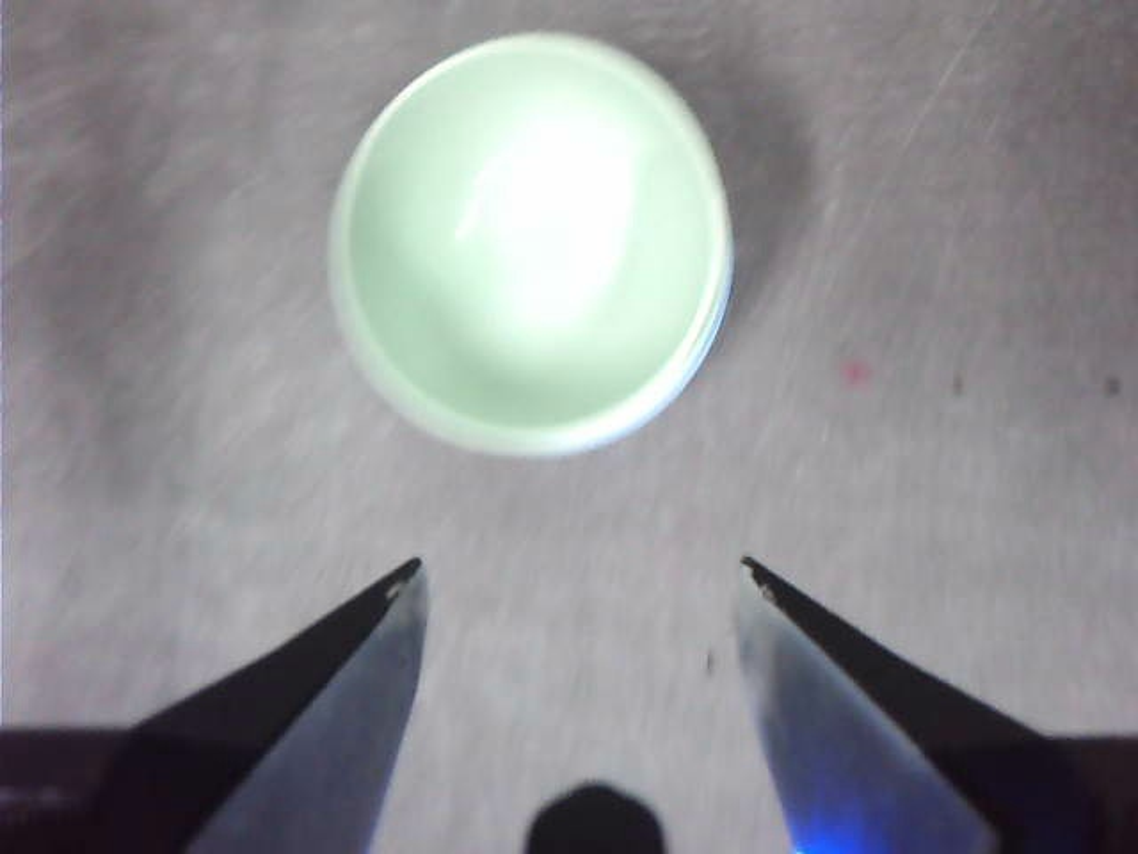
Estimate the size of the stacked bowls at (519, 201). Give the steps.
True span ≈ 14.3 cm
Edge pixels: (487, 41), (570, 454)
Apparent span = sqrt((570 - 487)^2 + (454 - 41)^2) = 421 px
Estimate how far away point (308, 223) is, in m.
0.38
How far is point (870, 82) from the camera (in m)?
0.32
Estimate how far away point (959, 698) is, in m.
0.09
